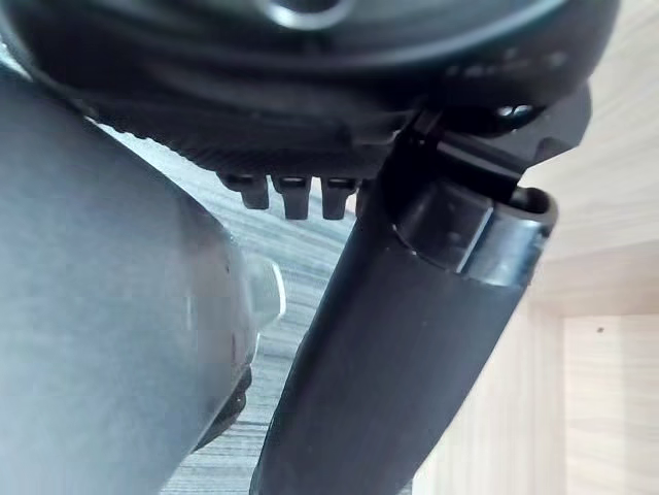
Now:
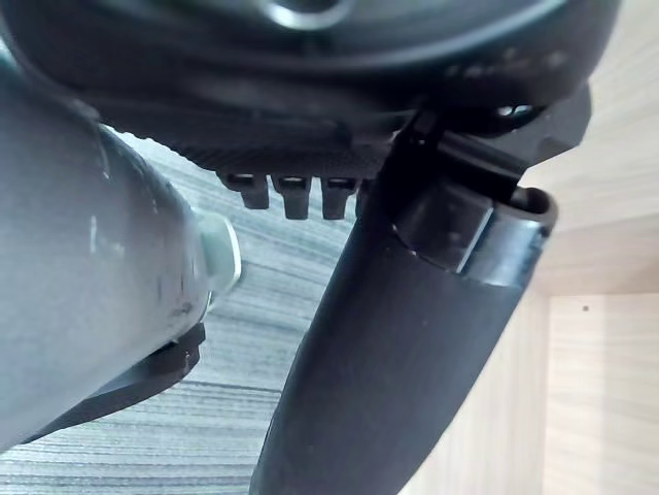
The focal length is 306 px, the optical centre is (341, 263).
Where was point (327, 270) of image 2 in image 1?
hidden
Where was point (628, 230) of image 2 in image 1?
[642, 254]
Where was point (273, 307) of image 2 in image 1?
[284, 336]
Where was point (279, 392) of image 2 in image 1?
hidden
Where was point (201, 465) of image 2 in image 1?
out of view
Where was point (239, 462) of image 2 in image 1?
out of view
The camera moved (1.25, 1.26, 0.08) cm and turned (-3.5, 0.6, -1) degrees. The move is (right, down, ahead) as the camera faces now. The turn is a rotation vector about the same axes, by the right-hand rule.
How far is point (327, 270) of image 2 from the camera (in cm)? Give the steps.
Same point in image 1: hidden, so can't triangulate
Depth by eye: about 55.2 cm
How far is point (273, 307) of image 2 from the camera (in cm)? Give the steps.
Same point in image 1: (284, 336)
Lens distortion: small
Without the rotation = (284, 336) rotated by (3.5, -0.6, 1) degrees = (280, 316)
Parallax in y = 316 - 307 = 9 px, too small to triangulate
Depth by eye: about 49.3 cm
